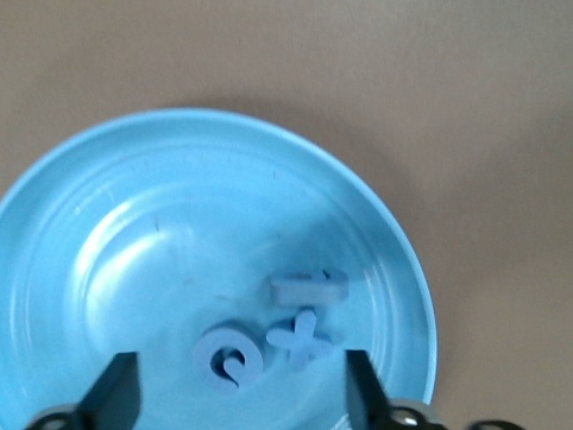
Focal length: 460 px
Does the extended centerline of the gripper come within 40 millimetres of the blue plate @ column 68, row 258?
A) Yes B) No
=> B)
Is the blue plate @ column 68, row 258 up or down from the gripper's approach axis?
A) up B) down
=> A)
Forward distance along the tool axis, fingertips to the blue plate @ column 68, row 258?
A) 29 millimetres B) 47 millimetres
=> B)
